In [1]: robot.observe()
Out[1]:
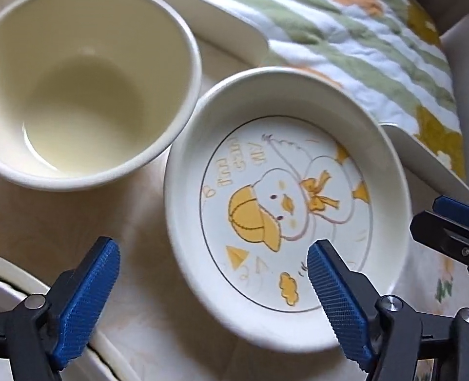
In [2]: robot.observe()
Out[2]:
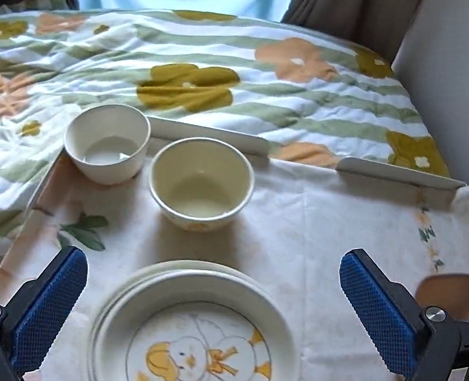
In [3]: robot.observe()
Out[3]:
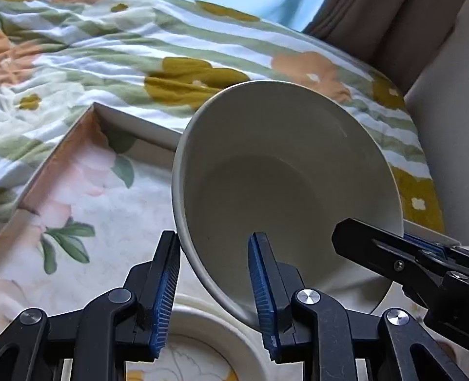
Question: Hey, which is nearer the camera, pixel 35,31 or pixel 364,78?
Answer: Pixel 35,31

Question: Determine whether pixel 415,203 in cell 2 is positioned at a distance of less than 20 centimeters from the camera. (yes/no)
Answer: No

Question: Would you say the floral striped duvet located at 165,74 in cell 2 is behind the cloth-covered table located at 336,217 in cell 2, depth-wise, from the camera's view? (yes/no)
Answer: Yes

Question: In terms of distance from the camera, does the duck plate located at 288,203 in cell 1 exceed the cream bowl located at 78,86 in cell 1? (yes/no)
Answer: Yes

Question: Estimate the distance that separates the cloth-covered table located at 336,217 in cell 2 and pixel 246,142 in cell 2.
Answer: About 15.8 centimeters

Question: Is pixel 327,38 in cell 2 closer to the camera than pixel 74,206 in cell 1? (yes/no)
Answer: No

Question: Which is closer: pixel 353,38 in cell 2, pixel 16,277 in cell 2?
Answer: Pixel 16,277 in cell 2

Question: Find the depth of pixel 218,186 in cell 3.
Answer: About 14.4 centimeters

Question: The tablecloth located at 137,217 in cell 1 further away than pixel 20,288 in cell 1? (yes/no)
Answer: Yes

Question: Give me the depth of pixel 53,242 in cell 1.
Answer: About 13.0 centimeters

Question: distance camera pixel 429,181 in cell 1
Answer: About 23.4 centimeters

